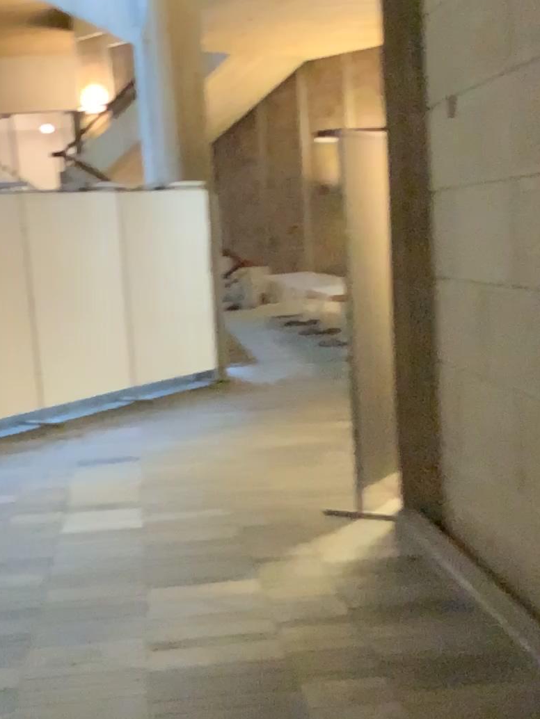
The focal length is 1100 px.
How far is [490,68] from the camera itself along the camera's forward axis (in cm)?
423

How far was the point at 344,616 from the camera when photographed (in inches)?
166

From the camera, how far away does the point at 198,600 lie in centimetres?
447

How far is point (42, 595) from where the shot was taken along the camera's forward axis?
15.2 feet

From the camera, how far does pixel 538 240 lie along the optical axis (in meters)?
3.89

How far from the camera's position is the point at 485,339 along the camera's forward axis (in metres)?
4.55

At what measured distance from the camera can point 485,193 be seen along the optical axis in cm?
439

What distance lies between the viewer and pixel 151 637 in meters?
4.10

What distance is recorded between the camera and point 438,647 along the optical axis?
388 cm
